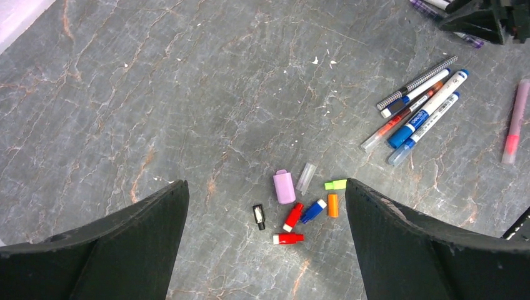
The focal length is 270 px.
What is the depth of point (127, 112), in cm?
38.9
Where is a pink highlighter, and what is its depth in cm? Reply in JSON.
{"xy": [284, 185], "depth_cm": 35.7}
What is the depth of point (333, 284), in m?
0.36
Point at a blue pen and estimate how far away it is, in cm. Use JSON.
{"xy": [319, 205], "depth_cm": 36.1}
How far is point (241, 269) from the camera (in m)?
0.37
